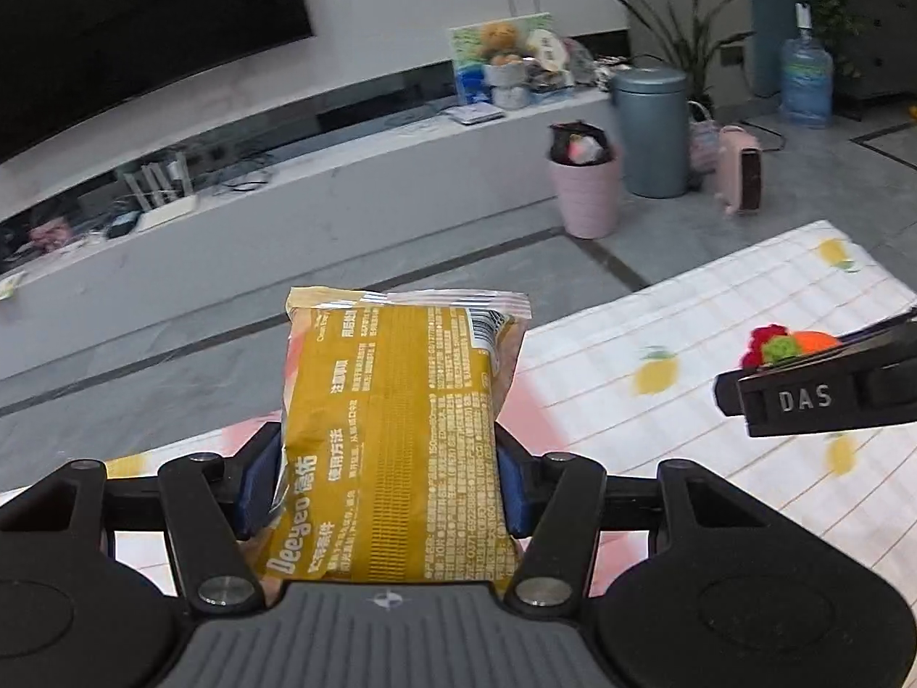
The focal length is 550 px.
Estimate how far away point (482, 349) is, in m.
0.149
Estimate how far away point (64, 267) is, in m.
1.478
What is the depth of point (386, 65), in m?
1.665
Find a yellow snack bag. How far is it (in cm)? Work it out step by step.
Location: (398, 381)
Endpoints: (283, 429), (493, 441)
Size in pixels = sqrt((493 - 283)**2 + (441 - 429)**2) = 210 px
Physical size ~ 5.2 cm
Distance from the camera = focal length * physical size / size in pixels = 550 * 5.2 / 210 = 13.6 cm
